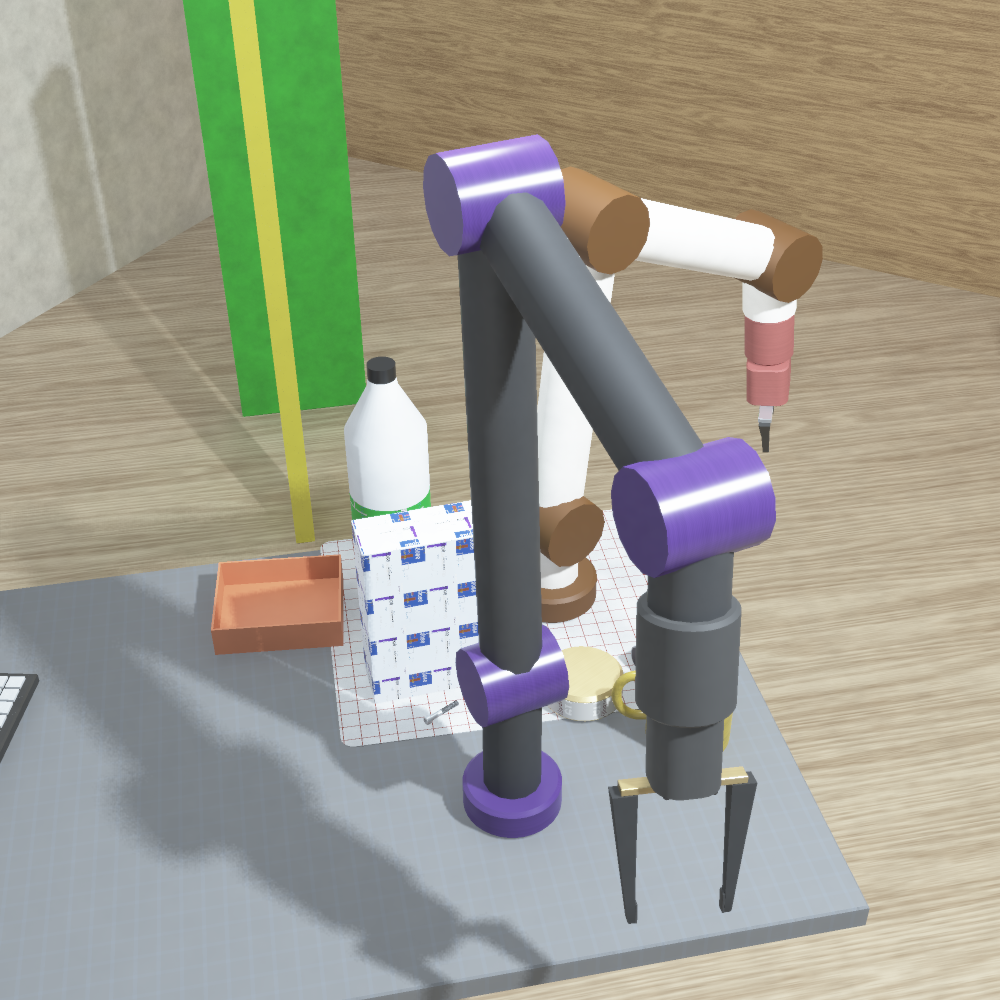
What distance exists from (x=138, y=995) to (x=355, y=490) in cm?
54.6

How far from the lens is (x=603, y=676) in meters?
1.41

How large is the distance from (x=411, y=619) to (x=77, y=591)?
458 mm

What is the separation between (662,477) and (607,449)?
6.5 cm

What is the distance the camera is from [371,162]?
491.0 cm

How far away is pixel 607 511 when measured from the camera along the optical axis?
169.7 centimetres

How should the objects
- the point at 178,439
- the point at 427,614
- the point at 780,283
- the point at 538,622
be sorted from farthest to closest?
the point at 178,439 > the point at 780,283 > the point at 427,614 > the point at 538,622

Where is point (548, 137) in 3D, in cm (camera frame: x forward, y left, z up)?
(449.7, -16.2, 120.9)

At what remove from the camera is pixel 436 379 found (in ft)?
12.05

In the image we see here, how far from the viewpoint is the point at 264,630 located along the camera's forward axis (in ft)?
4.84

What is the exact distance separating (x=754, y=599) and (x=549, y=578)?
4.902 ft

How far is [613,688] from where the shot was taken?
135.7 centimetres

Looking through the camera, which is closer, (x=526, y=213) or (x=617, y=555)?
(x=526, y=213)

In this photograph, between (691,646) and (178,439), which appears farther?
(178,439)

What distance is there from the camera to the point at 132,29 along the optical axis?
13.103 ft

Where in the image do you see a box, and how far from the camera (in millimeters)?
[415, 597], 1356 millimeters

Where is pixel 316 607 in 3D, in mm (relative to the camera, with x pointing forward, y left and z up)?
(1549, 211, -123)

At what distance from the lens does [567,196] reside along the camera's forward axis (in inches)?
50.77
